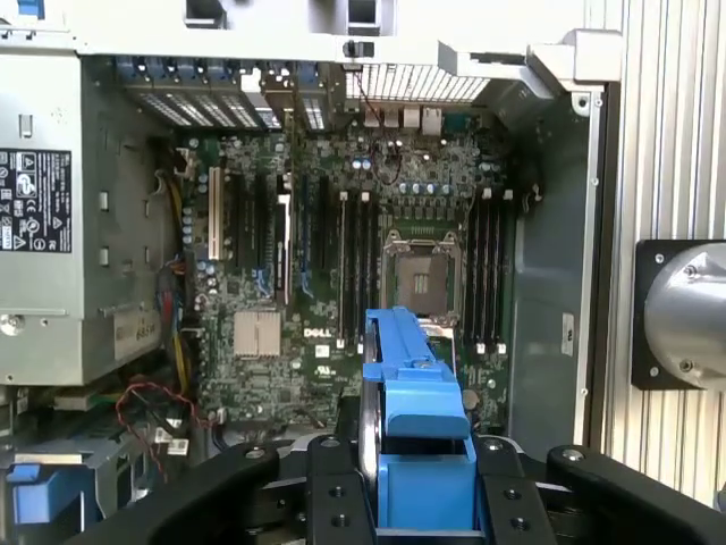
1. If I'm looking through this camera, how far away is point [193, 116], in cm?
approximately 38.0 centimetres
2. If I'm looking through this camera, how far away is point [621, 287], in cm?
approximately 47.0 centimetres
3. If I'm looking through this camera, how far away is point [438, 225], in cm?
approximately 43.3 centimetres
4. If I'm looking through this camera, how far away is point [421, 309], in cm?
approximately 43.7 centimetres
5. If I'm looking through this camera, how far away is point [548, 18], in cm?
approximately 44.6 centimetres
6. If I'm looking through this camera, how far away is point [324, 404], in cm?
approximately 44.2 centimetres
